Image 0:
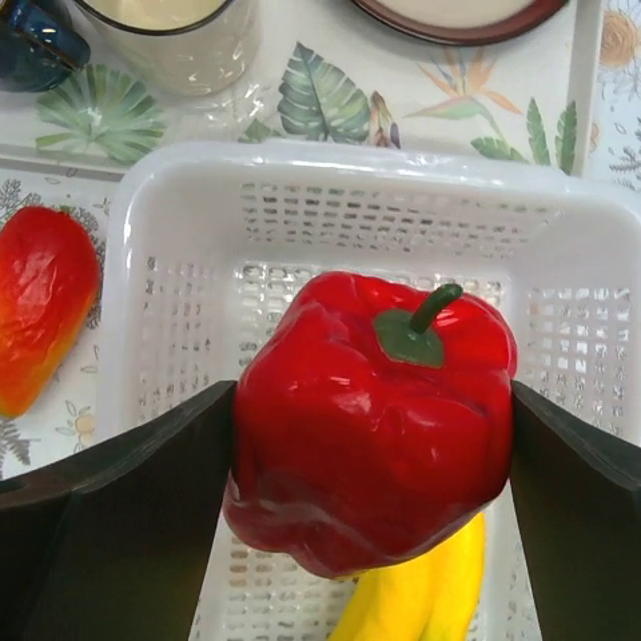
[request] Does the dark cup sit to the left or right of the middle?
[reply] Left
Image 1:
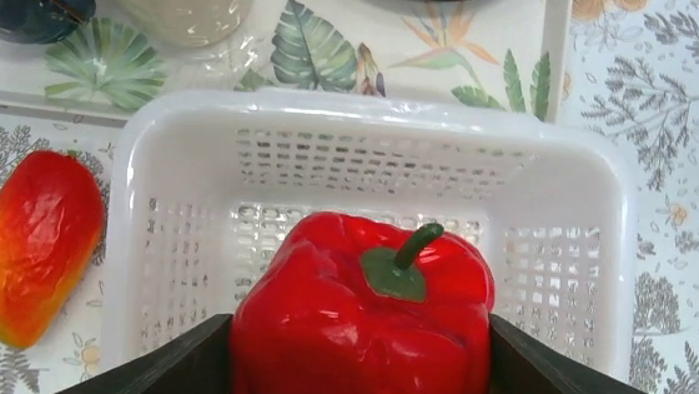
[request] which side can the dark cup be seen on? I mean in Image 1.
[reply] Left
